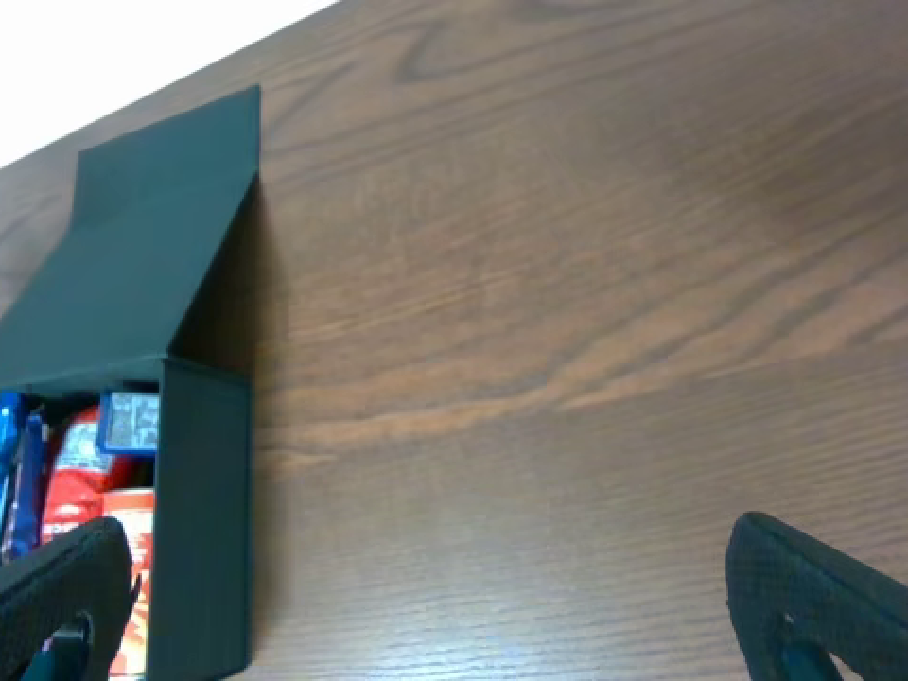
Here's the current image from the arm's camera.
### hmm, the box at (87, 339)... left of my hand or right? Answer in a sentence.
Aligning the TCP with the box requires a shift to the left.

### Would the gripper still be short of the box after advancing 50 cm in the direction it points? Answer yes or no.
no

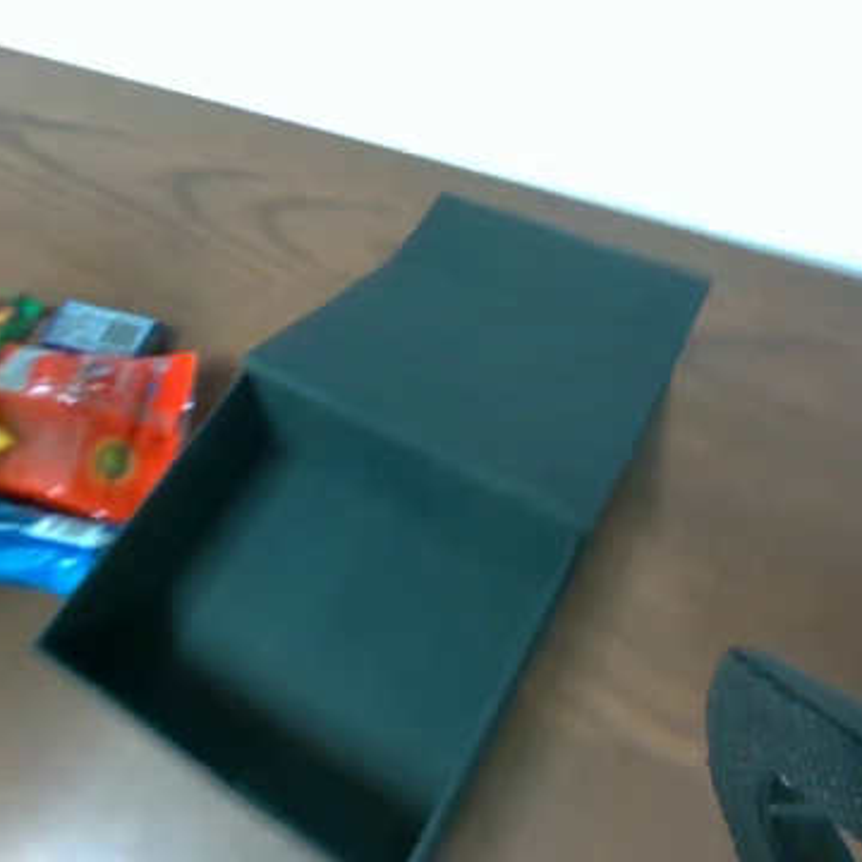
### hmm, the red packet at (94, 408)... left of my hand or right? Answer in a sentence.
Aligning the TCP with the red packet at (94, 408) requires a shift to the left.

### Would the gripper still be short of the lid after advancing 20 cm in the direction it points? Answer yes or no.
yes

